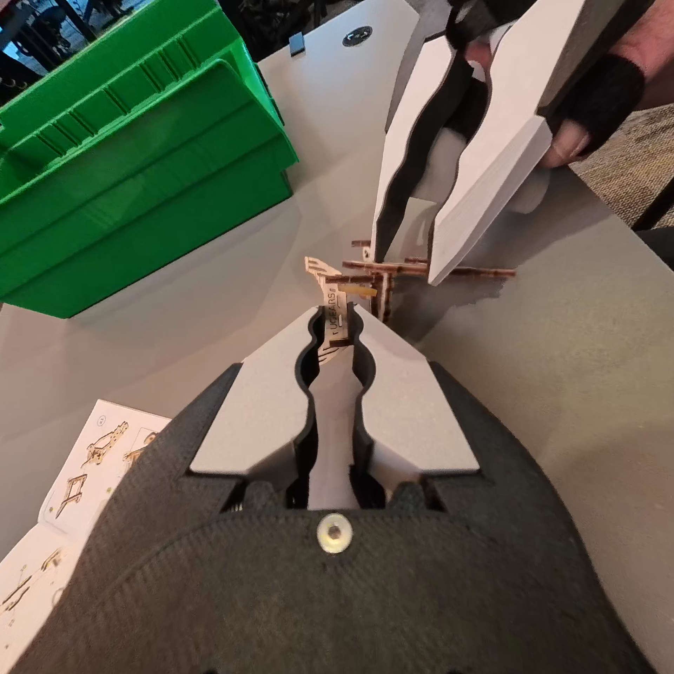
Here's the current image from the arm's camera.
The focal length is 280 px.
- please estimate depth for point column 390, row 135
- Approximately 5.7in.
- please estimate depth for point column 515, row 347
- Approximately 5.9in.
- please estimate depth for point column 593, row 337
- Approximately 5.5in.
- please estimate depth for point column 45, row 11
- Approximately 105.9in.
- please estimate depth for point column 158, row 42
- Approximately 11.1in.
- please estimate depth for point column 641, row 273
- Approximately 5.7in.
